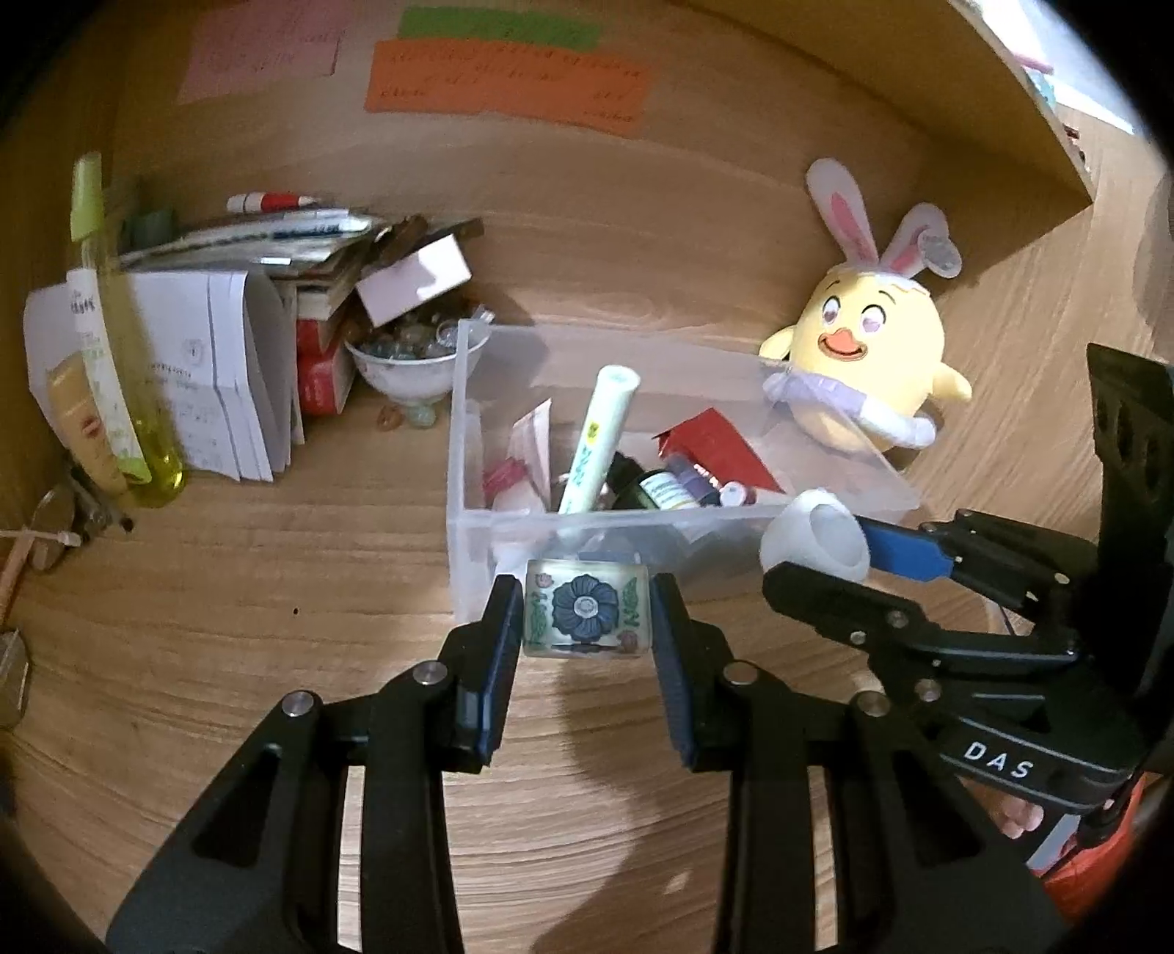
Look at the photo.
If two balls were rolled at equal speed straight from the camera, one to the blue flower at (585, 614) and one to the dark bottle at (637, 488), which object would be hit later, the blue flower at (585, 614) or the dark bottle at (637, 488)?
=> the dark bottle
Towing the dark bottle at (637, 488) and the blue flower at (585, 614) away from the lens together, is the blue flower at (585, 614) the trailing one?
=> yes
